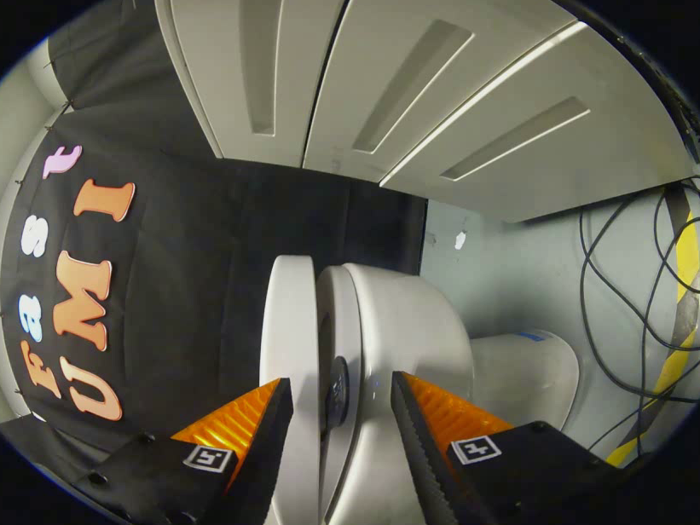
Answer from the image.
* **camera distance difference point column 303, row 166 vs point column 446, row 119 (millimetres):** 148
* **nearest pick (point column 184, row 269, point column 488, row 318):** point column 488, row 318
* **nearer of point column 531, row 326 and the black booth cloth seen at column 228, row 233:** point column 531, row 326
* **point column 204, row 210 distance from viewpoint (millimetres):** 822
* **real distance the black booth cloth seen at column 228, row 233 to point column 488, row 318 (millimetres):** 791
